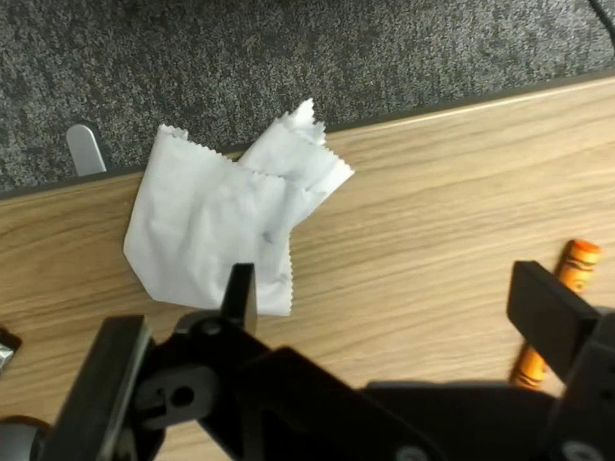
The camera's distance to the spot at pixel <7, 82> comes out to 90.2 centimeters.
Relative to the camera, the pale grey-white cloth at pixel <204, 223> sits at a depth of 26.3 centimeters.
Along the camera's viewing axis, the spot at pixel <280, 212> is 26.1 centimeters out.
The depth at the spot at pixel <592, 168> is 27.5 centimeters.
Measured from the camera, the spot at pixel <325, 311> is 30.0 centimeters away.
